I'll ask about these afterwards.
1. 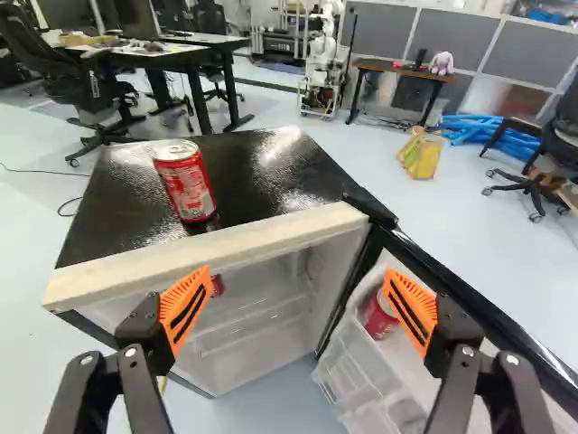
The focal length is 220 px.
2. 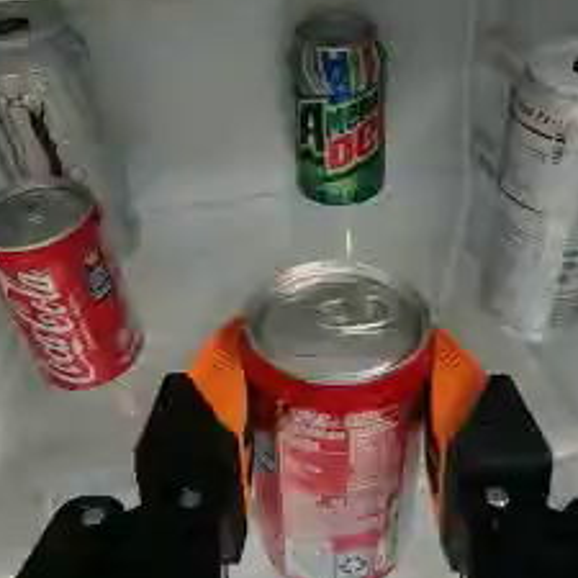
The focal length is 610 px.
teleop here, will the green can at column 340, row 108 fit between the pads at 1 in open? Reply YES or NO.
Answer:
NO
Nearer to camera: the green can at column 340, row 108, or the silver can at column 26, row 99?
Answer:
The silver can
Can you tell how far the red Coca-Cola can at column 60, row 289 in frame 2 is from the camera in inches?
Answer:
Approximately 11.5 in
